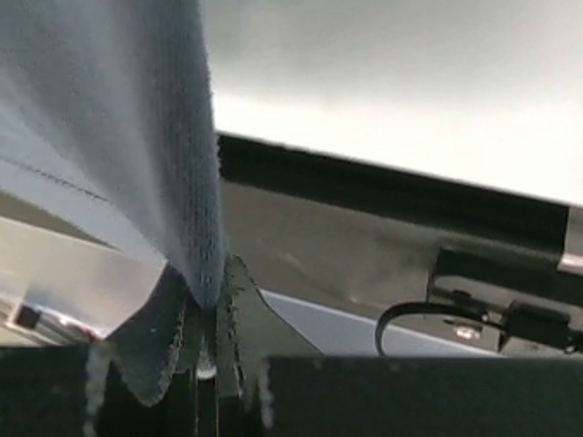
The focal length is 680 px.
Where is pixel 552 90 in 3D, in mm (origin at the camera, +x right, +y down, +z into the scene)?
(55, -28, 148)

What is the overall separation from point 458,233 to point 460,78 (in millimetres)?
83

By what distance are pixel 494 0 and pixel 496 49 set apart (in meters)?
0.016

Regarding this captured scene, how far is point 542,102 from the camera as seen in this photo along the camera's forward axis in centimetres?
15.3

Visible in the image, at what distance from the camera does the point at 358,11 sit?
14.0cm

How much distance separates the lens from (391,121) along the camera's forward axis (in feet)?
0.600

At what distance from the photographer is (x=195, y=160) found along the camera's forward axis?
0.442 feet

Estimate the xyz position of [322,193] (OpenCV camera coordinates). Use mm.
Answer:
(10, -9, 232)

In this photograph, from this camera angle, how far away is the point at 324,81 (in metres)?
0.173

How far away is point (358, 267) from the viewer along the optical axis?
0.277 metres

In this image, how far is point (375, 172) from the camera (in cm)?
21.8

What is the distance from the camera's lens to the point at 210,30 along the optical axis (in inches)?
6.47

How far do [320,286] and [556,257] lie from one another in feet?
0.384

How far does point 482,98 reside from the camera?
0.524 feet

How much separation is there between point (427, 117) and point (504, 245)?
68 mm

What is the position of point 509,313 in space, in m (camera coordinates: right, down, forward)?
(0.074, 0.032, 0.244)

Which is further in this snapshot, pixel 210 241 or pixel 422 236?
pixel 422 236

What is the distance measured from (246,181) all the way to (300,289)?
0.101 metres

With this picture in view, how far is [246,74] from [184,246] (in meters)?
0.067
